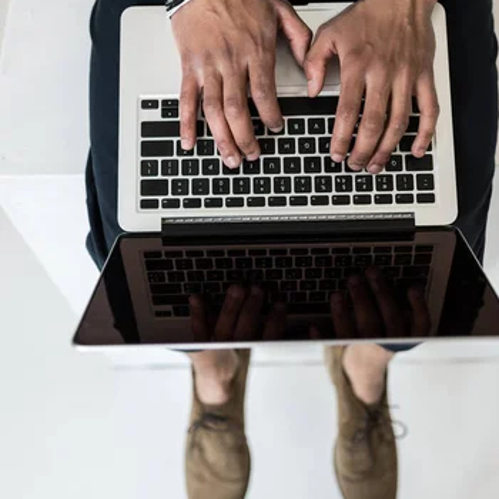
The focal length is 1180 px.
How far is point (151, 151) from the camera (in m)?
1.048
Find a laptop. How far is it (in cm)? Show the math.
Pixel: (280, 221)
Opposite edges: (121, 187), (481, 268)
Apparent span = sqrt((481 - 121)**2 + (268 - 187)**2) = 369 px
Actual span ~ 32.6 cm
Depth = focal length * actual span / apparent span = 1180 * 32.6 / 369 = 104.2 cm
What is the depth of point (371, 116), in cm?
102.4
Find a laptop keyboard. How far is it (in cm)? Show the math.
Pixel: (275, 167)
Opposite edges: (141, 158), (432, 173)
Apparent span = sqrt((432 - 141)**2 + (173 - 158)**2) = 291 px
Actual span ~ 25.9 cm
Depth = focal length * actual span / apparent span = 1180 * 25.9 / 291 = 105.0 cm
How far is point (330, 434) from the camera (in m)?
1.485
